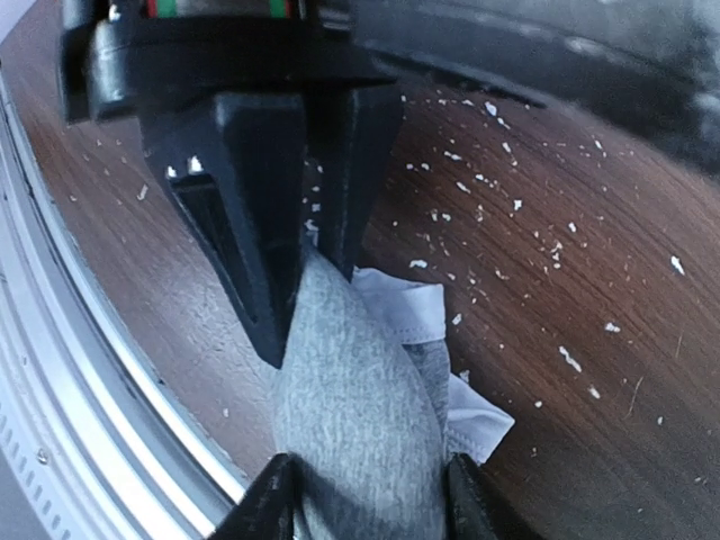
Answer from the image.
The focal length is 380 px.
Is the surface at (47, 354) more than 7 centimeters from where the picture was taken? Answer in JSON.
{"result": true}
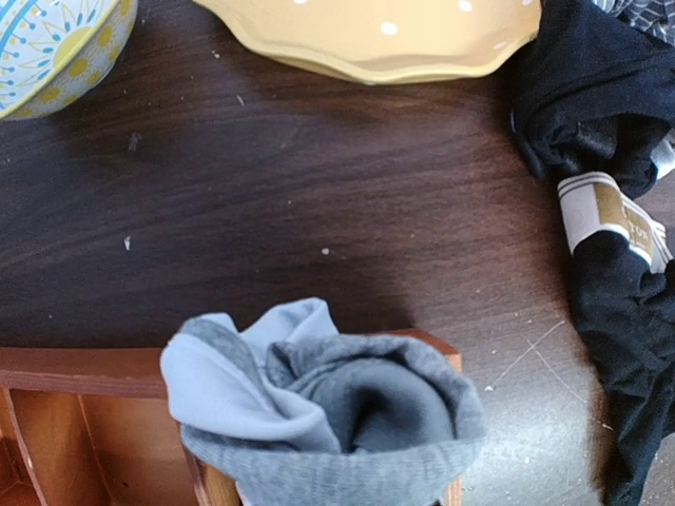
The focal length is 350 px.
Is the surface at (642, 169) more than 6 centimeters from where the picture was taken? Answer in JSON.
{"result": true}
